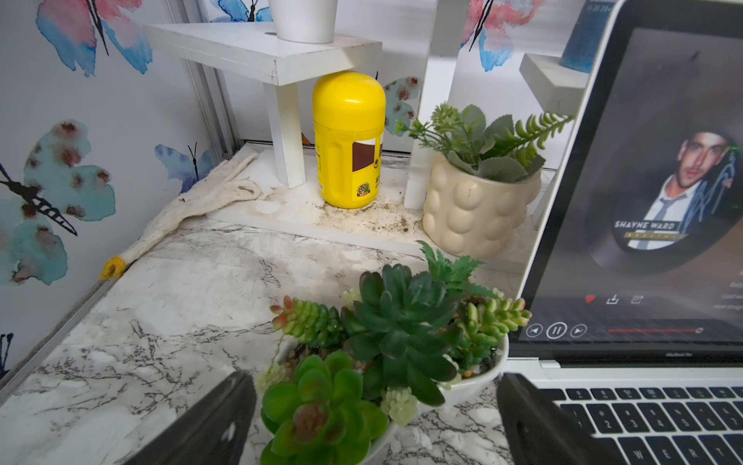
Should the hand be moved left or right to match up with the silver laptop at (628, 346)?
right
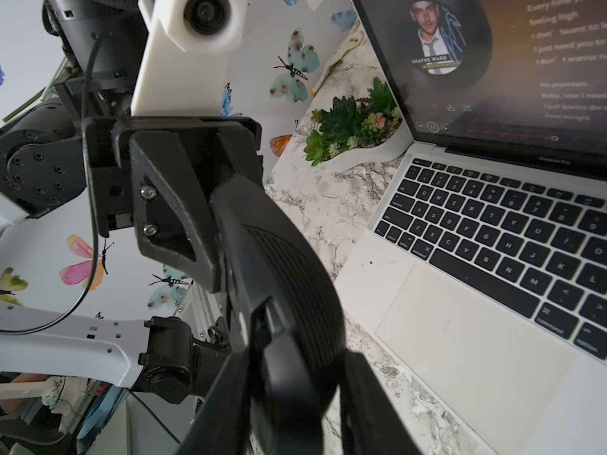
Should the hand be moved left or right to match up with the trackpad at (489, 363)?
right
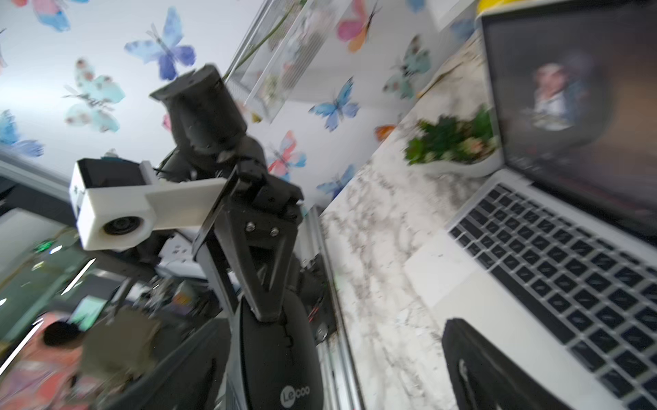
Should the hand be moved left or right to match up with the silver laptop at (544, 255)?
right
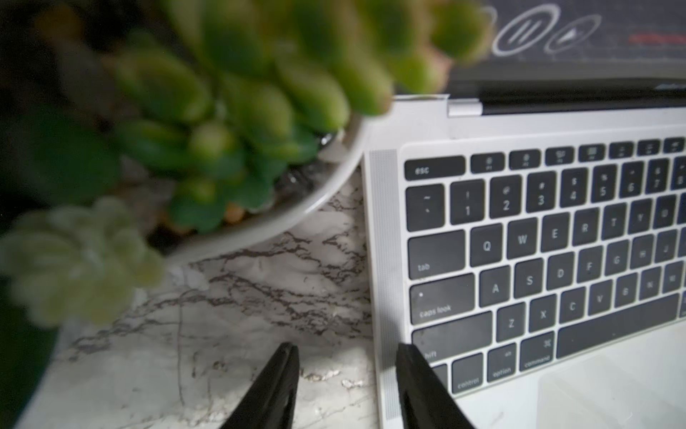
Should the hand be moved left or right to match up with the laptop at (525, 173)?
right
